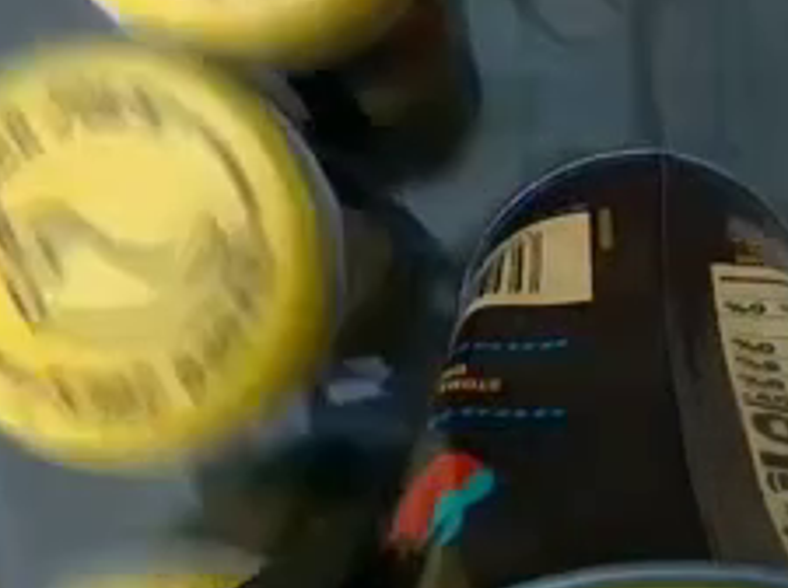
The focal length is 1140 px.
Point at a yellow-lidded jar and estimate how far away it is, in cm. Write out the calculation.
Pixel: (120, 218)
Endpoints: (73, 459), (173, 58)
Span in pixels = √((173 - 73)² + (459 - 58)²) = 413 px
True span ≈ 4.8 cm
Depth = focal length × true span / span in pixels = 1140 × 4.8 / 413 = 13.2 cm
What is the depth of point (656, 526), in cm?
7.1
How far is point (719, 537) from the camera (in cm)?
7.0
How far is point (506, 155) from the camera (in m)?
0.241
